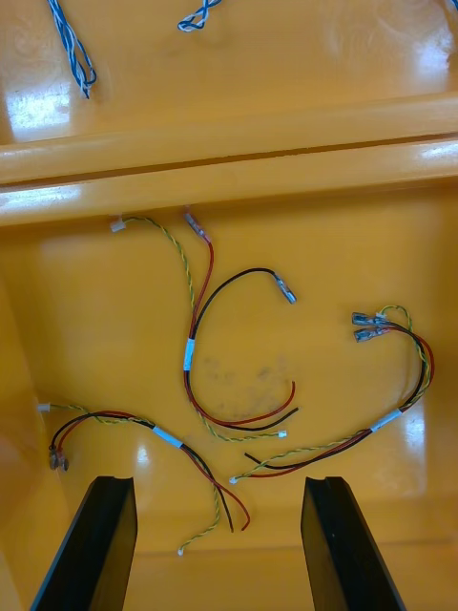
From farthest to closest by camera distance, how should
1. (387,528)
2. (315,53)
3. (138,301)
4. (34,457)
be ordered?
(387,528) > (34,457) > (138,301) > (315,53)

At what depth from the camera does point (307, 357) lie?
0.25 meters

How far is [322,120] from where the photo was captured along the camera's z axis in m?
0.15

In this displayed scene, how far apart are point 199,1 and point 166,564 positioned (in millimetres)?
381

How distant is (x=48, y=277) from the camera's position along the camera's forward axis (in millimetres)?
240

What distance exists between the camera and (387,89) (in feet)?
0.67

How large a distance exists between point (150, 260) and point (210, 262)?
37 millimetres

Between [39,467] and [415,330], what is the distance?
0.905 feet

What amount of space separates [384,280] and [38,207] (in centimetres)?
19.6

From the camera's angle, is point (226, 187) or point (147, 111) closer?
point (226, 187)

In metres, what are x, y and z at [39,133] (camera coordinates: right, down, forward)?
(-0.104, -0.099, 0.215)

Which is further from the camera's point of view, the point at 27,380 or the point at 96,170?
the point at 27,380

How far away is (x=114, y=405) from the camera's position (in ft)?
0.87

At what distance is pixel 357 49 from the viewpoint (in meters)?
0.20

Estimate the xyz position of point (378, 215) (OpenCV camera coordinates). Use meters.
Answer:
(0.093, -0.053, 0.223)

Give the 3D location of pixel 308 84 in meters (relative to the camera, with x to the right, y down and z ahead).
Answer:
(0.048, -0.120, 0.203)

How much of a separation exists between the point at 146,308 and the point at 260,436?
12.1 cm

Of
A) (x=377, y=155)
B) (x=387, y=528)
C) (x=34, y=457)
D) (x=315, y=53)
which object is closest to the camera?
(x=377, y=155)

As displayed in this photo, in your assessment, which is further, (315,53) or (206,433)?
(206,433)

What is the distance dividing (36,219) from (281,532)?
0.28 meters

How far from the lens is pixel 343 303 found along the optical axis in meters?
0.24

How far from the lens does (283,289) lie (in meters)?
0.23

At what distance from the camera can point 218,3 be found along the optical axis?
0.634 ft
